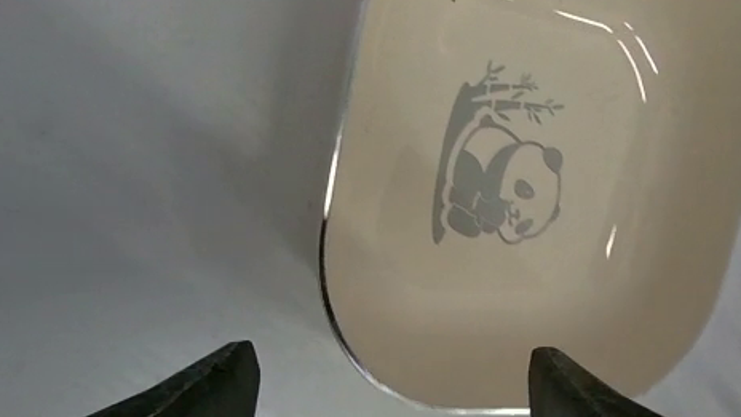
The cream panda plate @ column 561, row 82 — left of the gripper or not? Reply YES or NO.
NO
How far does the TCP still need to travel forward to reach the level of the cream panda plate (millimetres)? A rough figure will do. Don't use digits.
one hundred four millimetres
